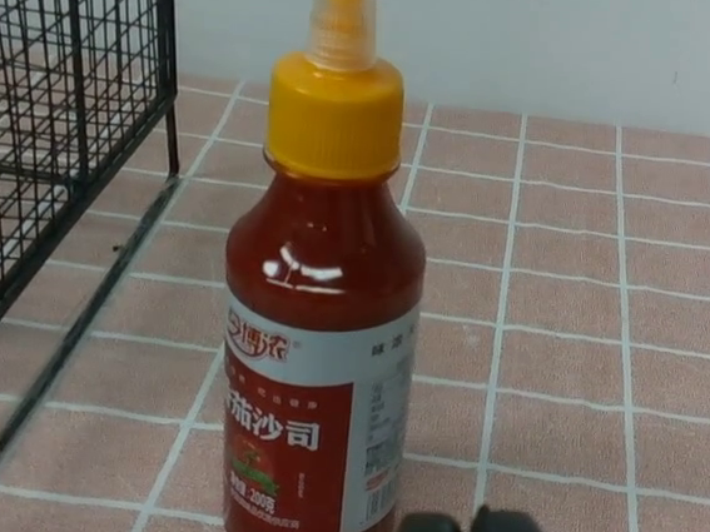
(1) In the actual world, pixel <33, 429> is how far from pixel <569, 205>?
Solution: 26.5 cm
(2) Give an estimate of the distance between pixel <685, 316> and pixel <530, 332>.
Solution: 6.8 cm
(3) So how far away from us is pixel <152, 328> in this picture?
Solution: 43.0 cm
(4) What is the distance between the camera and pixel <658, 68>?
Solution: 58.3 cm
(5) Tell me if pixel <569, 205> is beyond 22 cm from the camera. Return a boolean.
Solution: True
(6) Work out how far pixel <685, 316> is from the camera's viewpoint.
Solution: 45.2 cm
